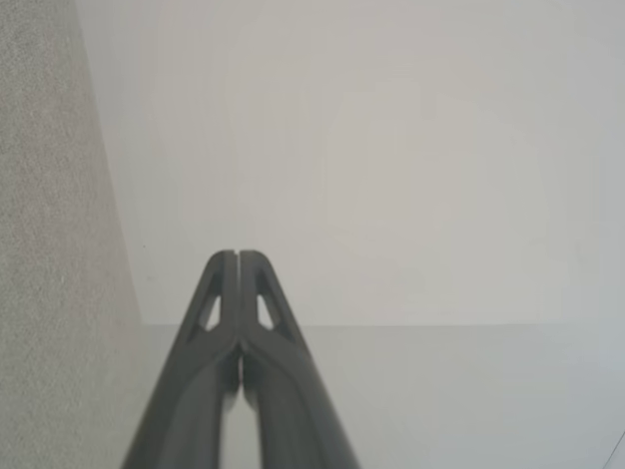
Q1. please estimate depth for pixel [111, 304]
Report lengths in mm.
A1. I'd say 397 mm.

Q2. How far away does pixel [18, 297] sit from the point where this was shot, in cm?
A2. The camera is 23.7 cm from pixel [18, 297].

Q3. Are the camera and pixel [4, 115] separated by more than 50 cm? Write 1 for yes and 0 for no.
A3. 0

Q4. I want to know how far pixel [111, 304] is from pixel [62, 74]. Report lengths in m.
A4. Roughly 0.193 m.

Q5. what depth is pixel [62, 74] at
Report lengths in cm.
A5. About 29.3 cm from the camera.

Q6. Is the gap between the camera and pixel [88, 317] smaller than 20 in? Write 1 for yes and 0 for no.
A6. 1

